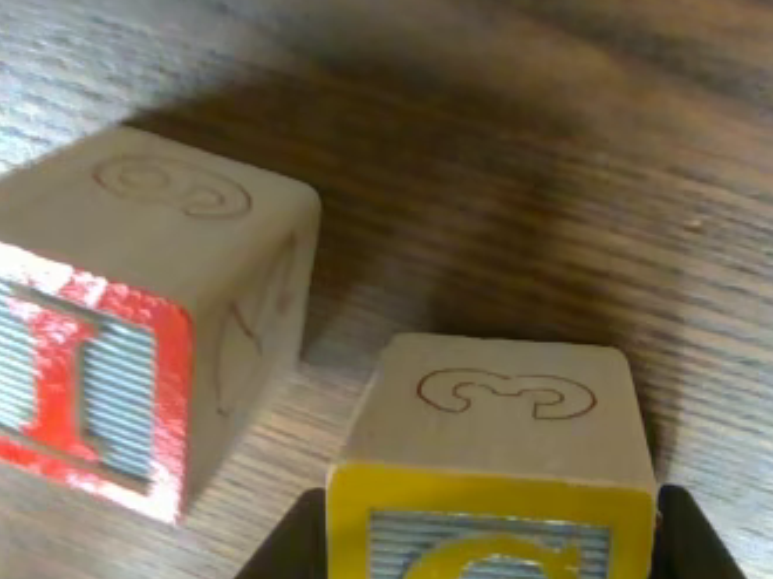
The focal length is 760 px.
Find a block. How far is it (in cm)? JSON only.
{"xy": [118, 266], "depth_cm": 7.2}
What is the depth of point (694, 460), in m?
0.098
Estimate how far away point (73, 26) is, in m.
0.092
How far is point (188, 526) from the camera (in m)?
0.131
